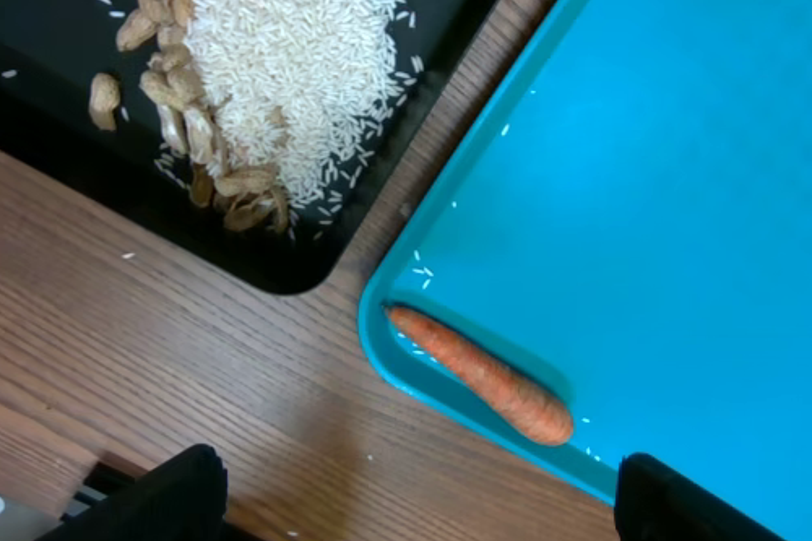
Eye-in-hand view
vertical offset of the black tray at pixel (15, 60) from the tool axis in the end effector's frame? Roughly is fine. Spell it out.
Six centimetres up.

Report the distance the carrot lies ahead of the fingertips along the gripper's heading. Roughly is fine. Spell it out.
Sixteen centimetres.

If we only count the gripper's forward direction, how far is the black tray from the fingertips? Roughly is fine. Spell it out.
Nineteen centimetres.

